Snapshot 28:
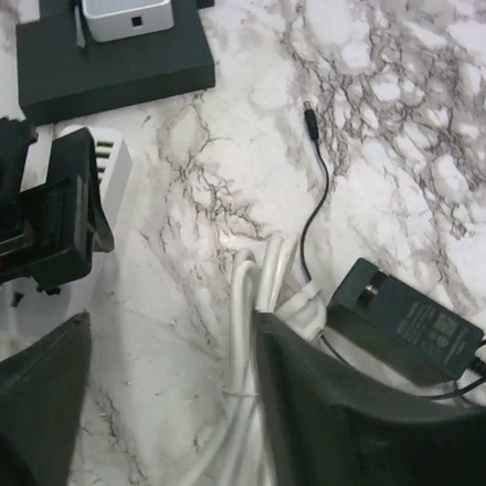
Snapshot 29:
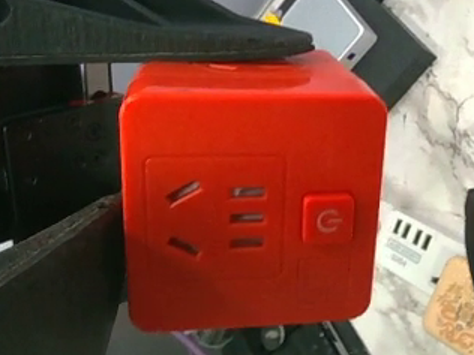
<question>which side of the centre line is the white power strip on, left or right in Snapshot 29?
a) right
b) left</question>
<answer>a) right</answer>
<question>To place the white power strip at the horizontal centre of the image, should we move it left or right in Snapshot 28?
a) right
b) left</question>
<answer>a) right</answer>
